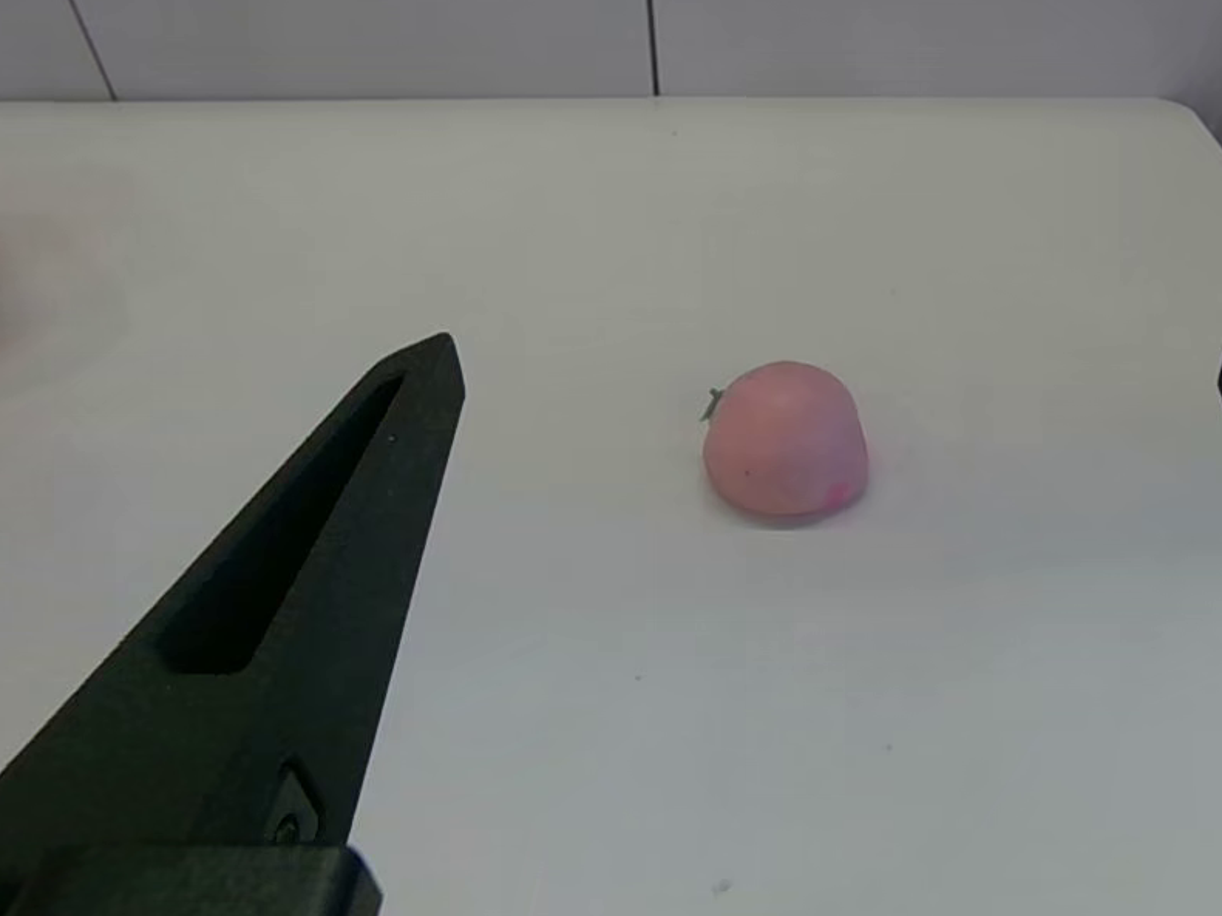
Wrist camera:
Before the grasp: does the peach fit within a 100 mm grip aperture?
yes
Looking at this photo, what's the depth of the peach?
roughly 345 mm
